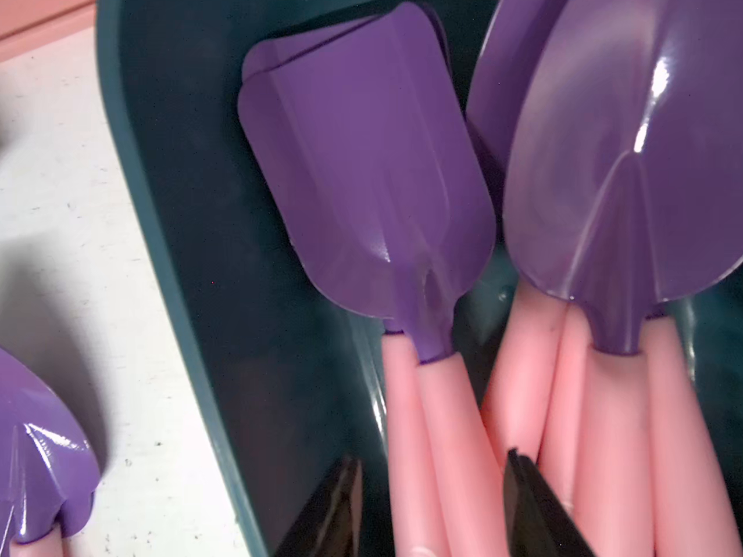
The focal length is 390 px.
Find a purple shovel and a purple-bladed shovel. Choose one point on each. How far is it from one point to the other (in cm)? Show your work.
Purple shovel: at (5, 473), depth ≈ 17.7 cm
Purple-bladed shovel: at (649, 151), depth ≈ 9.8 cm
Offset across the image ≈ 27.3 cm
Depth offset = 17.7 - 9.8 = 7.9 cm
Straight-line distance = √(offset across the image² + depth offset²) = √(27.3² + 7.9²) = 28.4 cm
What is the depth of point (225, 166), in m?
0.115
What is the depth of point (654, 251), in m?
0.108
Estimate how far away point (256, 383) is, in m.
0.113
